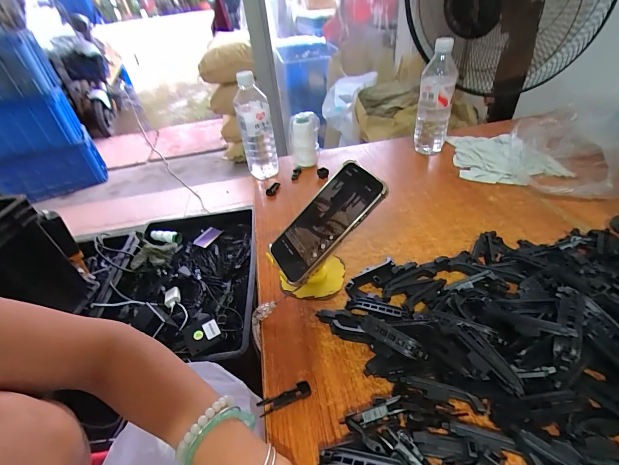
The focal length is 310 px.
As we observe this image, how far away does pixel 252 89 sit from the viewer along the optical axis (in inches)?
23.72

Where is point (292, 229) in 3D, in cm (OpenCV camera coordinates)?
(-2.3, -0.4, 41.3)

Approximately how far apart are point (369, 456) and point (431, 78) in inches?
27.30

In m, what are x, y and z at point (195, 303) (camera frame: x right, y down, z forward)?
(-0.324, 0.203, 0.869)

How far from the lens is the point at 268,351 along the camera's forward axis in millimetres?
359

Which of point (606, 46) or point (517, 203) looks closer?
point (517, 203)

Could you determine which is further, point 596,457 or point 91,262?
point 91,262

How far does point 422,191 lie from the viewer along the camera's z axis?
0.601 meters

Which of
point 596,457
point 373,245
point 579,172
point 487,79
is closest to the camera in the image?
point 596,457

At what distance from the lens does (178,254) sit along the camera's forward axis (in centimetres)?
104.7

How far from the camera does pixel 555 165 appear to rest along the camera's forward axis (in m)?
0.591

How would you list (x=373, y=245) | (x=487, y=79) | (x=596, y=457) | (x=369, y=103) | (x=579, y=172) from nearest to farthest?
(x=596, y=457), (x=373, y=245), (x=579, y=172), (x=487, y=79), (x=369, y=103)

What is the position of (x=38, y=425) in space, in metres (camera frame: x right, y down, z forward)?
(-0.176, 0.125, 0.199)

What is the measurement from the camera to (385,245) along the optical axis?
48.6 cm

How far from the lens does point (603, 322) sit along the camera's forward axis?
281mm

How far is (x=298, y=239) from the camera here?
40.1 cm

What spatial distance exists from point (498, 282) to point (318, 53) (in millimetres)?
2022

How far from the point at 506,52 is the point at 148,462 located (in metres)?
1.090

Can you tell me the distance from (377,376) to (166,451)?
0.287 m

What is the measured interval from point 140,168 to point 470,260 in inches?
99.70

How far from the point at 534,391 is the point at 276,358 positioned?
25.2 cm

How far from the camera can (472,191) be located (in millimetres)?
583

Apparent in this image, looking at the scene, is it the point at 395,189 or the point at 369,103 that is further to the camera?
the point at 369,103
